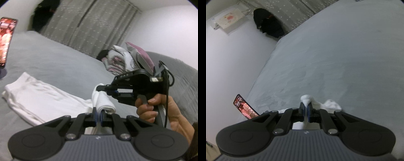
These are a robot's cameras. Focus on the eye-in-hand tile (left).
In this photo, of the grey bed at pixel [52, 62] and pixel [101, 38], the one closer to the camera is the grey bed at pixel [52, 62].
Of pixel [48, 84] and the white garment at pixel [40, 97], the camera is farther from pixel [48, 84].
Straight-line distance, pixel [48, 84] to the grey bed at pixel [52, 62]: 267 mm.
Comparing how far pixel [129, 123] and pixel [152, 40] are from the camera, the nearer is pixel [129, 123].
In camera coordinates, pixel [67, 13] has a depth of 1772 mm.
